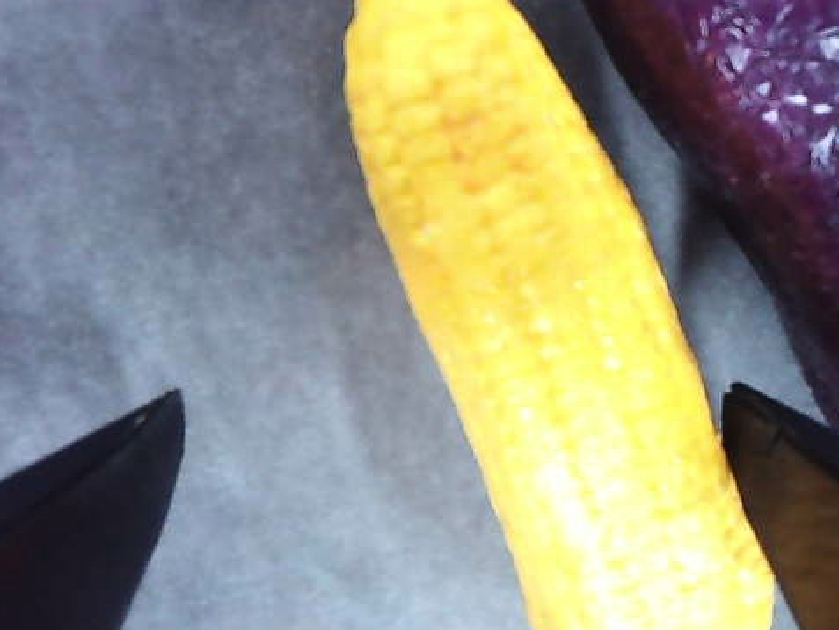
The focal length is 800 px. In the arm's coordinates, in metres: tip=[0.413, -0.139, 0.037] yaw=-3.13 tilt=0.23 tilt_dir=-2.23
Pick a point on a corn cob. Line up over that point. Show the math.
Corn cob: at (549, 324)
Going straight down, the gripper lands at: (439, 369)
Gap right in the image ≈ 0.011 m
Gap up in the image ≈ 0.021 m
Image right, in the arm's axes = (cos(yaw), sin(yaw)) = (cos(-3.13), sin(-3.13)) = (-1.000, -0.012)
Image up, in the arm's axes = (-sin(yaw), cos(yaw)) = (0.012, -1.000)
Move = gap right * image right + gap up * image up = 0.011 * (-1.000, -0.012) + 0.021 * (0.012, -1.000) = (-0.011, -0.021) m
Target = tip + move = (0.413, -0.139) + (-0.011, -0.021) = (0.402, -0.160) m
Length of the move = sqrt((-0.011)^2 + (-0.021)^2) = 0.024 m
Lined up to begin with (within 0.02 m)? 0.024 >= 0.02, so no
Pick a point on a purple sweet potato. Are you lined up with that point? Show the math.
Purple sweet potato: at (795, 129)
Going straight down, the gripper lands at: (439, 369)
Gap right in the image ≈ 0.047 m
Gap up in the image ≈ 0.046 m
Image right, in the arm's axes = (cos(yaw), sin(yaw)) = (cos(-3.13), sin(-3.13)) = (-1.000, -0.012)
Image up, in the arm's axes = (-sin(yaw), cos(yaw)) = (0.012, -1.000)
Move = gap right * image right + gap up * image up = 0.047 * (-1.000, -0.012) + 0.046 * (0.012, -1.000) = (-0.046, -0.047) m
Target = tip + move = (0.413, -0.139) + (-0.046, -0.047) = (0.367, -0.186) m
Length of the move = sqrt((-0.046)^2 + (-0.047)^2) = 0.066 m
Lined up (within 0.02 m)? 0.066 >= 0.02, so no
